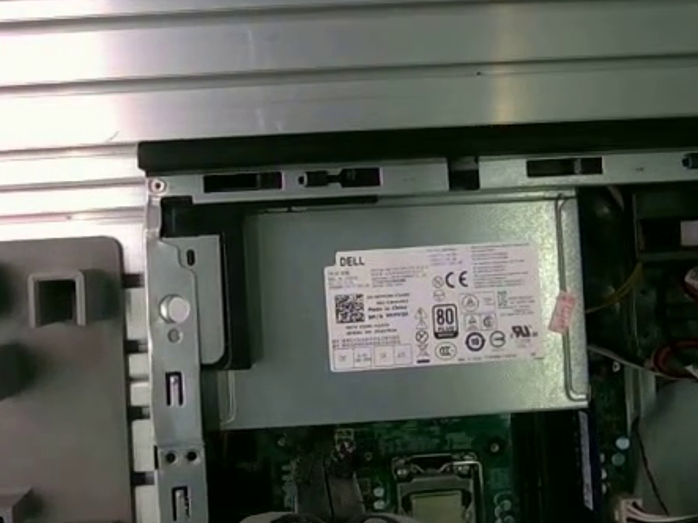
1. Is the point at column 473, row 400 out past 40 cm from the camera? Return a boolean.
false
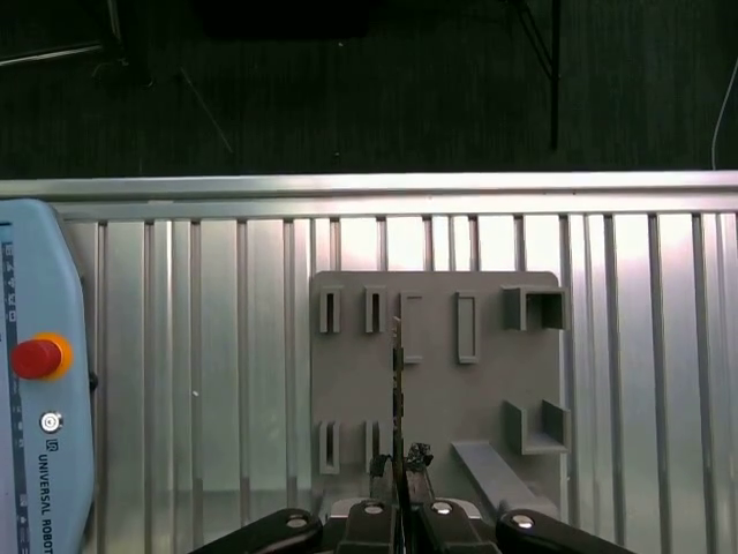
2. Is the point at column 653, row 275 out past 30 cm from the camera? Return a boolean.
true
